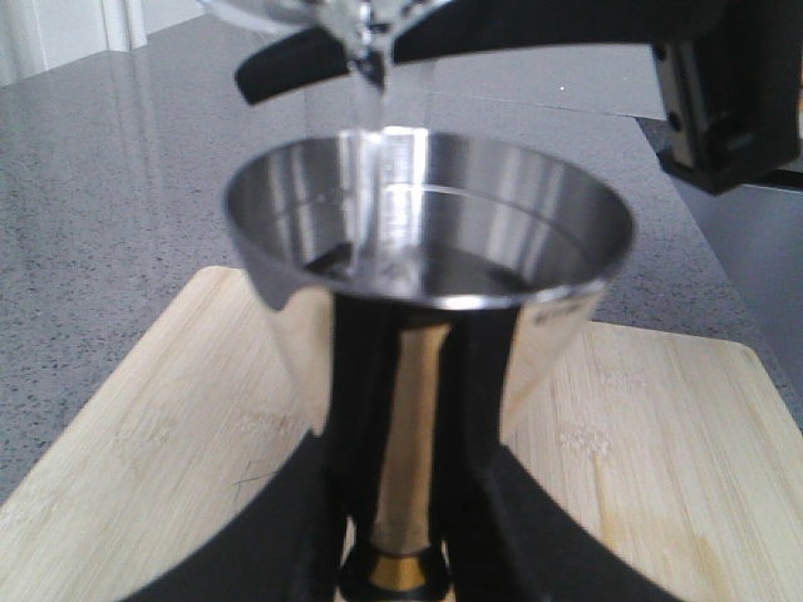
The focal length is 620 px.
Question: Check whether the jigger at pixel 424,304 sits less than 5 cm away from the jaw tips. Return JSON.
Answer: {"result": false}

